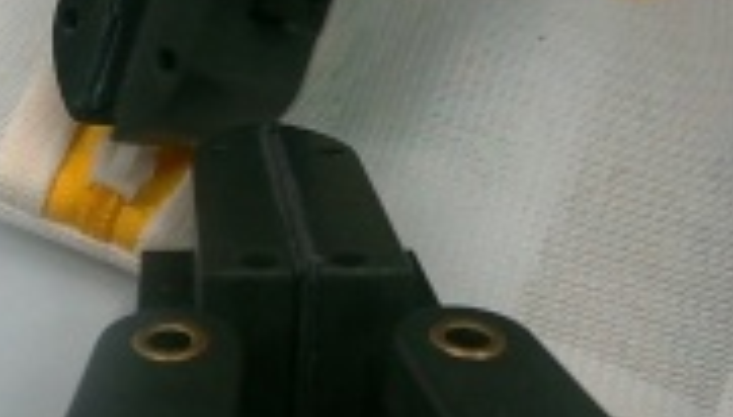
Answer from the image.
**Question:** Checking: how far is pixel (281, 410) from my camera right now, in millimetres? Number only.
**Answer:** 82

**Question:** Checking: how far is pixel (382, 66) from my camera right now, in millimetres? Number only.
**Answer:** 130

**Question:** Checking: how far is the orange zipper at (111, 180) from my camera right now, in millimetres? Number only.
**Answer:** 113

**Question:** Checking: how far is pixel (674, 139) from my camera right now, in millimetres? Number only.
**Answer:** 126

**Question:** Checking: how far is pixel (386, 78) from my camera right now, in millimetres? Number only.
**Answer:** 129

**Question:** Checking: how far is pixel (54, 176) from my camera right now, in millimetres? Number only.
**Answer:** 113

